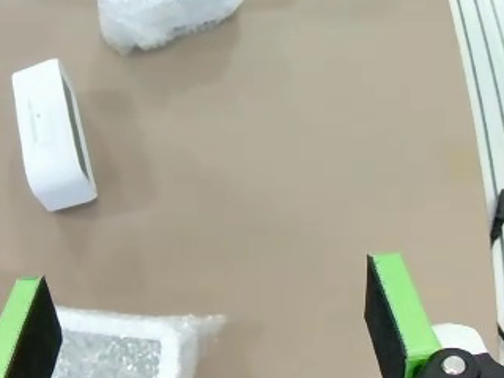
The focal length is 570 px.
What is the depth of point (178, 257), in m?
0.504
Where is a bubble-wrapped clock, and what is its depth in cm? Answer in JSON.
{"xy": [115, 367], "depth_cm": 40.3}
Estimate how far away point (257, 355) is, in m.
0.456
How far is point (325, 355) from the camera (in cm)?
45.1
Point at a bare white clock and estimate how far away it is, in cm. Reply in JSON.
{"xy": [54, 134], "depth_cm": 49.2}
